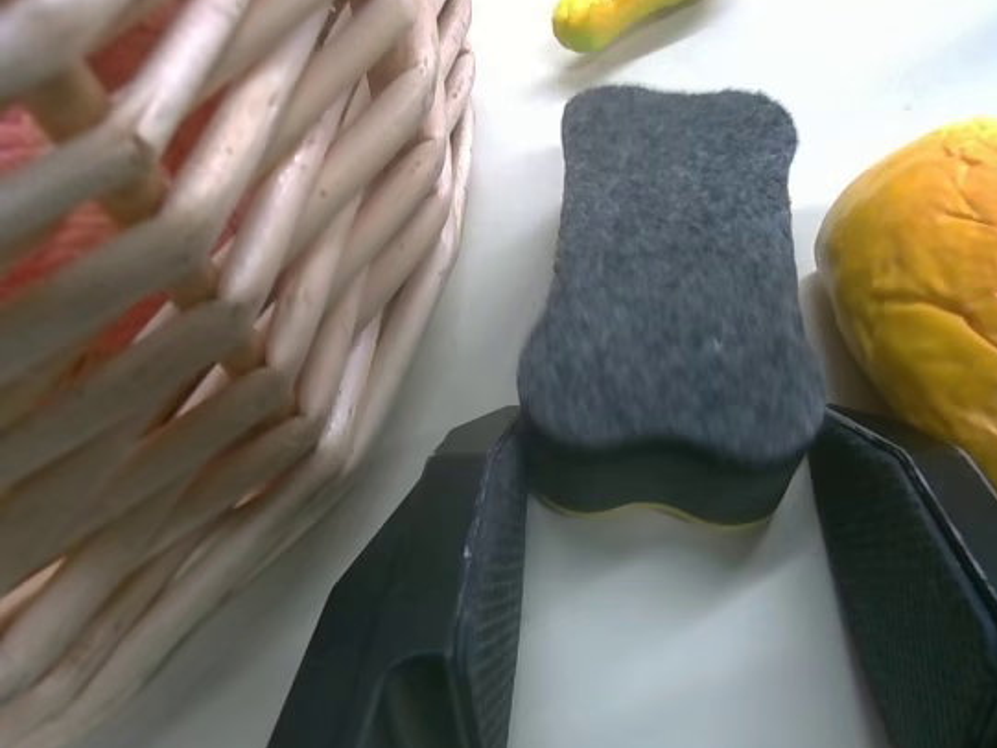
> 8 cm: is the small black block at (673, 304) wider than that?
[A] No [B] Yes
A
